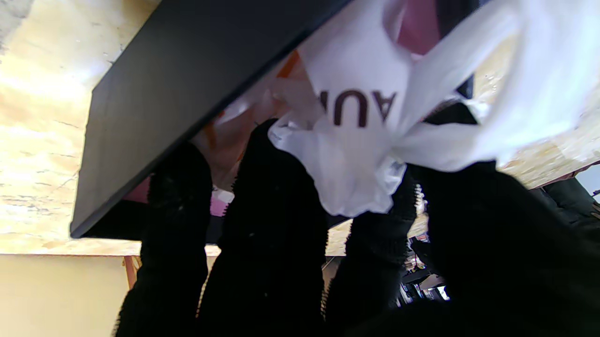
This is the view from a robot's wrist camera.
With the surface at <396, 213> set to zero depth, the surface at <23, 204> sits at 10 cm.
The 3D distance between the surface at <23, 204> and the surface at <36, 321> comes to 13 cm.
In camera coordinates, the surface at <36, 321> has a depth of 24 cm.
